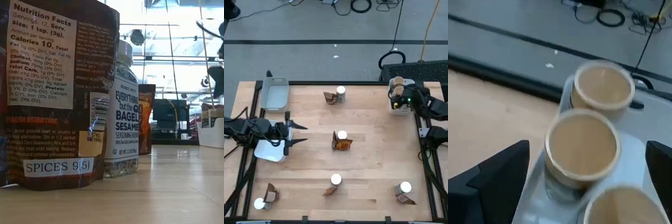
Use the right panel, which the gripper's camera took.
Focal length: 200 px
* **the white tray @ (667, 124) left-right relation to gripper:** Right.
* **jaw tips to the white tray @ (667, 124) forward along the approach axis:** 12.0 cm.
